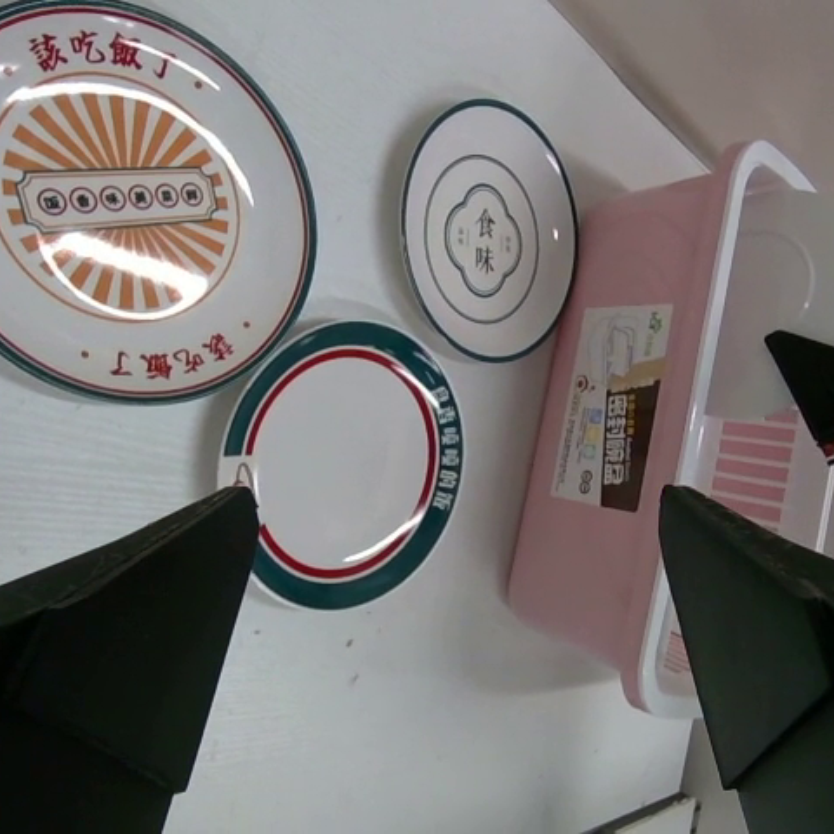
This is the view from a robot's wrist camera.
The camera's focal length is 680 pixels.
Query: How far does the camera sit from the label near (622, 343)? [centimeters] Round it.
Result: Depth: 50cm.
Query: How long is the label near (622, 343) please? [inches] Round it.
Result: 6in end to end.
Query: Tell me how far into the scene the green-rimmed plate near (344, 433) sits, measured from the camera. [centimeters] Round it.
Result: I'd say 42cm.
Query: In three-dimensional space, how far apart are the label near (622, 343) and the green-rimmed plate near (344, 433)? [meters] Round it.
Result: Around 0.22m, point to point.
